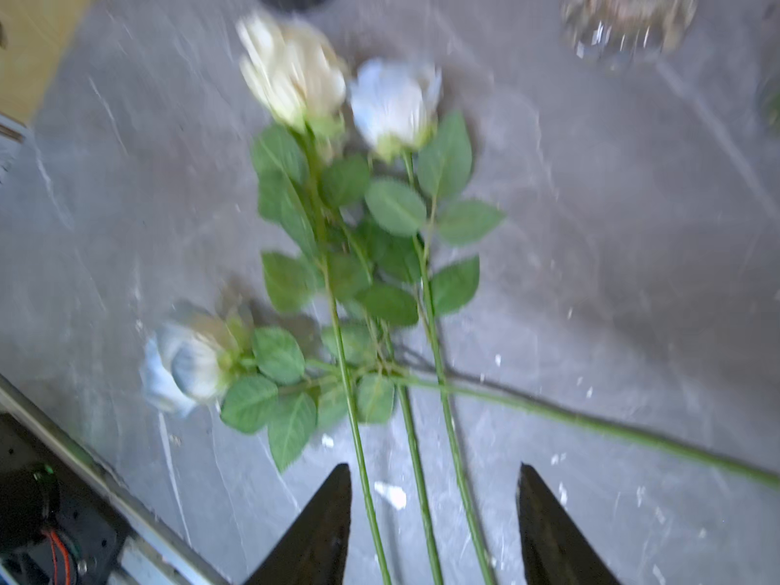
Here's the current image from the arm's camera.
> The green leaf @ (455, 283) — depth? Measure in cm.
25.4 cm
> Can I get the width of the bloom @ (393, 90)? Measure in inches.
2.3 in
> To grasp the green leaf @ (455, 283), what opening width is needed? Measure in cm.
3.8 cm
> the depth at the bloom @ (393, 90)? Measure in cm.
22.2 cm
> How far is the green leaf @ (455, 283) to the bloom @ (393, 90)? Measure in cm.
13.2 cm
